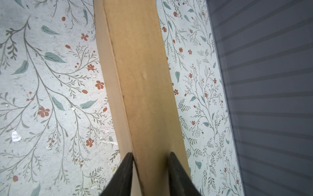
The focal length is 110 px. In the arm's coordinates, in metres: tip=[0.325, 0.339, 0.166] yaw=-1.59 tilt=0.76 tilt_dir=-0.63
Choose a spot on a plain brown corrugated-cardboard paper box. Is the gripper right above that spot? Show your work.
Plain brown corrugated-cardboard paper box: pixel (144, 85)
Spot straight below the gripper: (149, 158)
Error right in the picture ≈ -0.010 m
Error up in the picture ≈ 0.057 m
Picture right, in the arm's axes = (cos(yaw), sin(yaw)) = (cos(-1.59), sin(-1.59)) = (-0.019, -1.000)
Picture up, in the arm's axes = (-sin(yaw), cos(yaw)) = (1.000, -0.019)
Move = error right × picture right + error up × picture up = -0.010 × (-0.019, -1.000) + 0.057 × (1.000, -0.019) = (0.057, 0.009) m
Goal = tip + move = (0.325, 0.339) + (0.057, 0.009) = (0.382, 0.348) m
Distance to move = √(0.057² + 0.009²) = 0.058 m
Lined up (within 0.02 m)? 0.058 ≥ 0.02, so no
